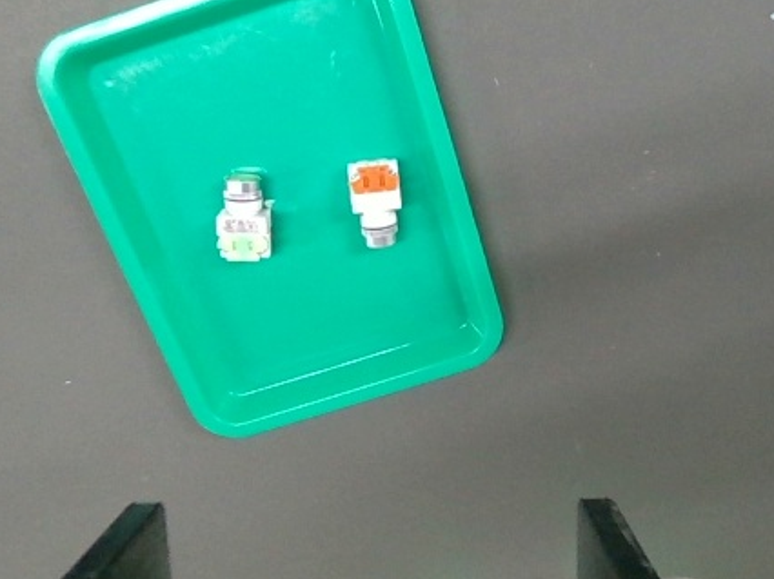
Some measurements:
How far should the jaws open to grab the orange-capped white button located at (375, 200)? A rough figure will do. Tell me briefly.
roughly 0.04m

From the orange-capped white button located at (375, 200), how far is the tray located at (324, 75)? A rough figure will do. Tell me briefly.
Estimated: 0.10m.

Camera distance of the tray located at (324, 75)? A rough figure will do. Tell me briefly.
It's 0.52m away.

